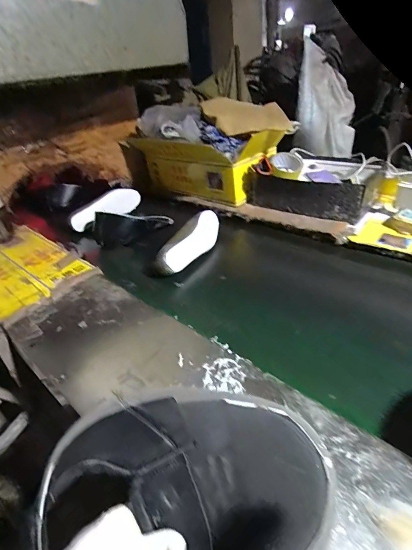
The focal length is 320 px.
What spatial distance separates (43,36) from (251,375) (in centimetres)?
78.1

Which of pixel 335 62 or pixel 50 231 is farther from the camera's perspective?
pixel 335 62

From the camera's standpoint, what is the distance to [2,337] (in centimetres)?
59.1

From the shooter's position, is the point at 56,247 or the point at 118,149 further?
the point at 118,149

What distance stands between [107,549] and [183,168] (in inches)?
41.69

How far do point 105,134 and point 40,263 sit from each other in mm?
527

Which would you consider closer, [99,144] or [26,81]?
[26,81]

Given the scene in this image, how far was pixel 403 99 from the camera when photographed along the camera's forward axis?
1.990m

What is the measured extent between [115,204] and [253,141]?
19.34 inches

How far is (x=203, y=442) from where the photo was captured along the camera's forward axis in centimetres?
30.2

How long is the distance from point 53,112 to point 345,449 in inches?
44.96

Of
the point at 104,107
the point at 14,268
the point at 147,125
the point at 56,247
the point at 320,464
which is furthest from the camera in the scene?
the point at 104,107

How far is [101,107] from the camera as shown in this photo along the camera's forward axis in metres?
1.172

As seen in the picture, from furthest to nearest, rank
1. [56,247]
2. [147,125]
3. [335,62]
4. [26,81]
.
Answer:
[335,62] → [147,125] → [56,247] → [26,81]

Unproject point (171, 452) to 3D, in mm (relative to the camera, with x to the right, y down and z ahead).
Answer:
(-32, 167, 301)

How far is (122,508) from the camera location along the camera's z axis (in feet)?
0.986

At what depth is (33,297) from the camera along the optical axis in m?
0.672

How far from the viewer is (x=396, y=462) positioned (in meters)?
0.360

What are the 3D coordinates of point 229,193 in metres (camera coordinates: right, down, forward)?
(0.073, -0.253, 0.988)

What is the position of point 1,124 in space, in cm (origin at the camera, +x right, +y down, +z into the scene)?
(-57.0, -41.9, 89.1)

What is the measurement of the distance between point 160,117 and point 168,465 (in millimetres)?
1011

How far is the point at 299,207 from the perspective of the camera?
2.940 feet

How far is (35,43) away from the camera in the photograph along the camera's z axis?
663 millimetres
